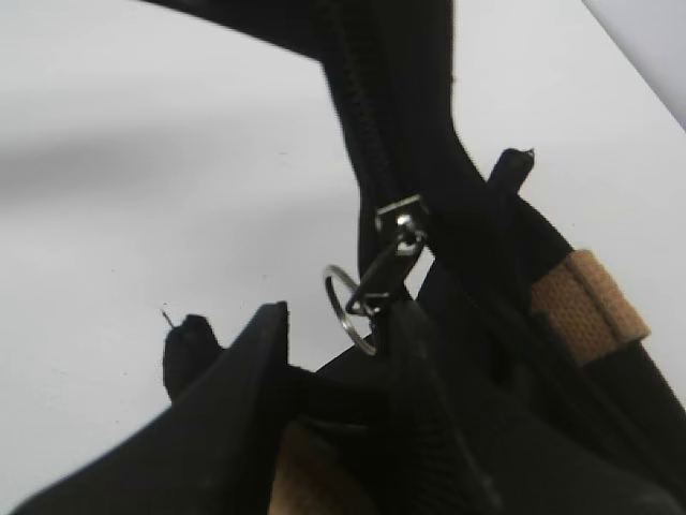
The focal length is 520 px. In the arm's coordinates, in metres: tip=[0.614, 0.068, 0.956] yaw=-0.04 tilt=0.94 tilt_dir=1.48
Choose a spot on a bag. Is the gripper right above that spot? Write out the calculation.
Bag: pixel (418, 431)
Going straight down, the gripper lands at: (314, 456)
Offset right in the image ~ 0.012 m
Offset up in the image ~ -0.022 m (as if seen from straight overhead; perspective puts the point's pixel above the landing spot)
Image right, in the arm's axes = (cos(yaw), sin(yaw)) = (cos(-0.04), sin(-0.04)) = (0.999, -0.040)
Image up, in the arm's axes = (-sin(yaw), cos(yaw)) = (0.040, 0.999)
Move = offset right * image right + offset up * image up = 0.012 * (0.999, -0.040) + (-0.022) * (0.040, 0.999) = (0.011, -0.022) m
New position = tip + move = (0.614, 0.068) + (0.011, -0.022) = (0.625, 0.046) m
Distance to move = sqrt(0.011**2 + (-0.022)**2) = 0.025 m
Lined up (within 0.02 m)? 0.025 >= 0.02, so no
